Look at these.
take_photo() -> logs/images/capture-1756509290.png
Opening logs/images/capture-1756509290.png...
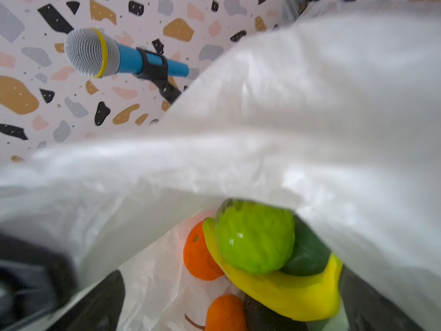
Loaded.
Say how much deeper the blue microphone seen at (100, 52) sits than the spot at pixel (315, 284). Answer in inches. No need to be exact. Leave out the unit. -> 3
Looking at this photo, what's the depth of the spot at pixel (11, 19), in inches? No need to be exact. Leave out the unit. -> 15
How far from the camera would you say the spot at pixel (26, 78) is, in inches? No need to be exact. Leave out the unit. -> 16
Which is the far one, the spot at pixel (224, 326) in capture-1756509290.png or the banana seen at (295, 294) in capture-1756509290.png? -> spot at pixel (224, 326) in capture-1756509290.png
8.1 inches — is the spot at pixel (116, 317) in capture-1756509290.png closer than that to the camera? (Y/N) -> Y
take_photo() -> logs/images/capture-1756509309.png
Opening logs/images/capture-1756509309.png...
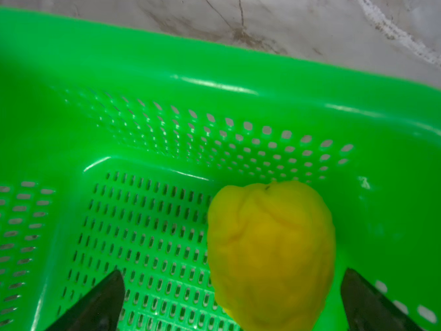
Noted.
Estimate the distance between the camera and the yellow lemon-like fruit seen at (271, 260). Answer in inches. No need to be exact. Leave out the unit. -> 3
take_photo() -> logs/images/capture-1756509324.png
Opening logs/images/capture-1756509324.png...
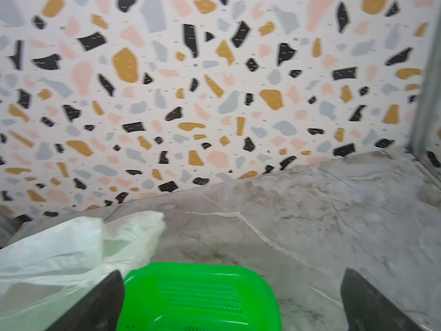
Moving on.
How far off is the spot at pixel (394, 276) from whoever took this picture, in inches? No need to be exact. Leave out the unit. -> 13
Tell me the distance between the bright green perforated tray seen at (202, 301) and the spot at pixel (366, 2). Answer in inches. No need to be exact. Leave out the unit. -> 22
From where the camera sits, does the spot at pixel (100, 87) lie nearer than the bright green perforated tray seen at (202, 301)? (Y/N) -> N
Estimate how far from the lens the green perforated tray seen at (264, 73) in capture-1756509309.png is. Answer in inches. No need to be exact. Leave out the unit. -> 3
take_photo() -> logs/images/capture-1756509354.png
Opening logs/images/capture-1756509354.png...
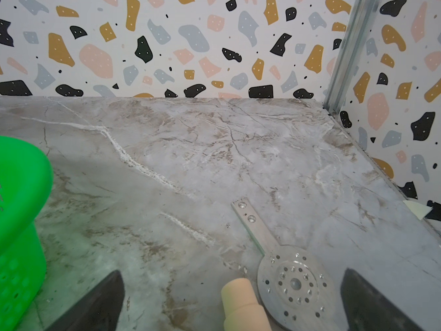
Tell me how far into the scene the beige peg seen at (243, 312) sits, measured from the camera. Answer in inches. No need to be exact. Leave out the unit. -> 6
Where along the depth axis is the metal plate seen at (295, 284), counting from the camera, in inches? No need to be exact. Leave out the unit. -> 8
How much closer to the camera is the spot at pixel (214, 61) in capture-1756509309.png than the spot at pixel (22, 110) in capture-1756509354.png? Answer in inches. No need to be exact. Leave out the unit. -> 13
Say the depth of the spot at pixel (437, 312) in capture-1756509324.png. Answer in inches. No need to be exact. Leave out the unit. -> 12
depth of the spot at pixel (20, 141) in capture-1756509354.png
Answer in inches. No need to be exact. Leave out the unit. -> 7
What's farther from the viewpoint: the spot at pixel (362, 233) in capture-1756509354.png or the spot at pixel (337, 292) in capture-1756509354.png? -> spot at pixel (362, 233) in capture-1756509354.png
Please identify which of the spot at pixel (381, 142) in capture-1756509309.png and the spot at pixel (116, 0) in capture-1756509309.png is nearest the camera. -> spot at pixel (381, 142) in capture-1756509309.png
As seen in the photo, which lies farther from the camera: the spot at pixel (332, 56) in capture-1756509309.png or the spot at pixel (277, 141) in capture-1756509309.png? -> spot at pixel (332, 56) in capture-1756509309.png
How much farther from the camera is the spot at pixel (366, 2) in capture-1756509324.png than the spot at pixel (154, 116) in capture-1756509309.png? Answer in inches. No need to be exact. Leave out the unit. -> 11
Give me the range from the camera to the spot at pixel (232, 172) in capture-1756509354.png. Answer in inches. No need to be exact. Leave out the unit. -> 12
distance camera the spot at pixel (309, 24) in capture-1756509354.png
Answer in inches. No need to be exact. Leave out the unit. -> 16
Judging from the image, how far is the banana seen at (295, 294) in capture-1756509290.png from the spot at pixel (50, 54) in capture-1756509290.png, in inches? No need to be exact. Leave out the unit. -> 20
